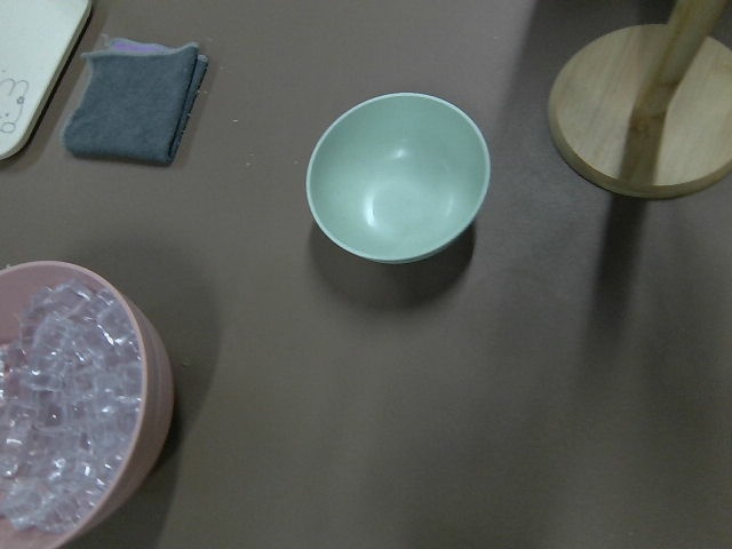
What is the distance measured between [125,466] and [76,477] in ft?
0.26

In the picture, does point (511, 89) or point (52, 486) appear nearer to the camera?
point (52, 486)

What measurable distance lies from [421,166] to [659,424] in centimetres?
25.4

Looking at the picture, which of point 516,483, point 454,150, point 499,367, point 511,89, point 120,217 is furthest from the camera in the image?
point 120,217

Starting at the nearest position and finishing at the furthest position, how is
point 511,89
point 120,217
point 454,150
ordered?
point 454,150
point 511,89
point 120,217

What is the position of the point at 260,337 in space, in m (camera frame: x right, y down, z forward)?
(-0.087, 0.053, 0.427)

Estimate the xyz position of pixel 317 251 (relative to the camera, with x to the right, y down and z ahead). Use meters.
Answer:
(-0.042, -0.018, 0.440)

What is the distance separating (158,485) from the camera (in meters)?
0.41

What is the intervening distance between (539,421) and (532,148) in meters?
0.21

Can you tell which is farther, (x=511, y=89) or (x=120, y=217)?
(x=120, y=217)

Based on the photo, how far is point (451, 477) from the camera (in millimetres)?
368

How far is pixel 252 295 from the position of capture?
44.0 cm

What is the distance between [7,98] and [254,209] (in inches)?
13.14

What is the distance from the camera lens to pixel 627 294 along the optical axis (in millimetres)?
380

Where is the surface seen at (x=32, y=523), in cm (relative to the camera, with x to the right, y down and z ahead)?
(-22.6, 16.9, 35.4)

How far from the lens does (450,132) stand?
15.95 inches

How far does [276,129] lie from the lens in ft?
1.59

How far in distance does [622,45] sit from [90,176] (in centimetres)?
49.1

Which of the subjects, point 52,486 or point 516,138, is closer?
point 52,486

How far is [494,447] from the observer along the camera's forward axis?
36.7 cm

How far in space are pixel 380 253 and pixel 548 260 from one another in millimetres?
127

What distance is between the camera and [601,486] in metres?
0.35

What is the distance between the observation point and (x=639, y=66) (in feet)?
1.37
